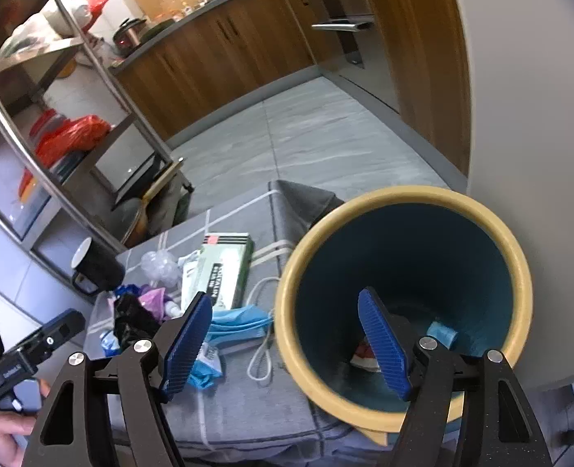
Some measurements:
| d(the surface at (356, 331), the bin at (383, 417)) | 25 cm |
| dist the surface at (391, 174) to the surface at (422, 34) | 41 cm |
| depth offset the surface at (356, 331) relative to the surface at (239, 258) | 5 cm |
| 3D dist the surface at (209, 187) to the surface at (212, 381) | 91 cm |
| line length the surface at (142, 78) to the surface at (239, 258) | 167 cm |
